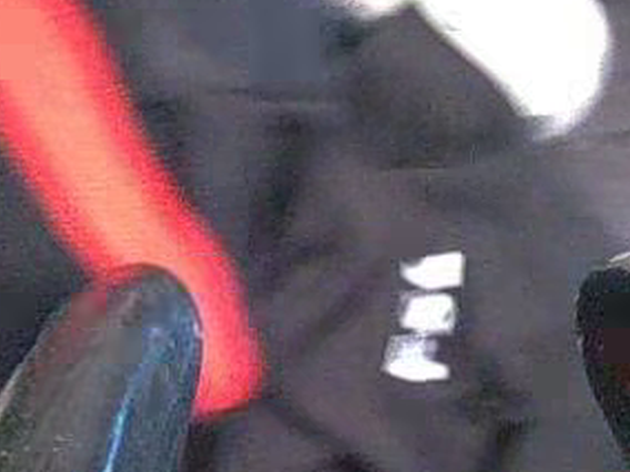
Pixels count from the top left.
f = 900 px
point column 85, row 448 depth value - 6 cm
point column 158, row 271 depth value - 9 cm
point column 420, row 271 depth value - 29 cm
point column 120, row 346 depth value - 8 cm
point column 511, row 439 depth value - 30 cm
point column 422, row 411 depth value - 28 cm
